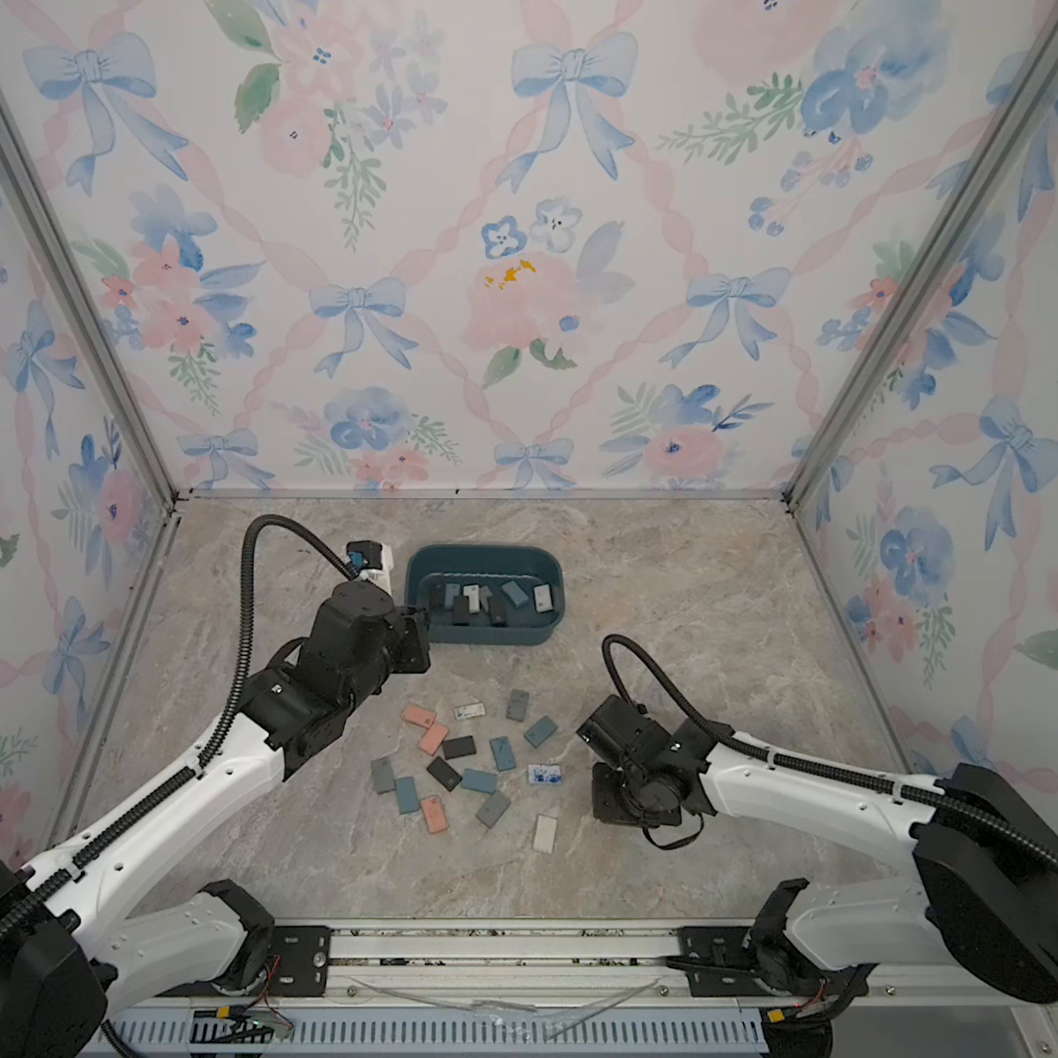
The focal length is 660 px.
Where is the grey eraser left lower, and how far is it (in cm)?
(383, 773), 89.8 cm
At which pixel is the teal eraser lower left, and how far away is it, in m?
(408, 803), 0.869 m
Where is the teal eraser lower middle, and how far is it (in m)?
(486, 782), 0.891 m
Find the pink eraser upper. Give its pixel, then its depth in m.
(426, 717), 0.945 m
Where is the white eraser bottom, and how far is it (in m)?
(545, 830), 0.845 m
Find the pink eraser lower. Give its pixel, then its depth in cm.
(433, 738), 92.5 cm
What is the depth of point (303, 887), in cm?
80.7
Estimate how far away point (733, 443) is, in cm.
117.7
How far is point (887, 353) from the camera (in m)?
0.99
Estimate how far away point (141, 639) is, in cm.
105.2
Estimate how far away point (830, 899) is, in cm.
60.9
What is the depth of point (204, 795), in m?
0.48
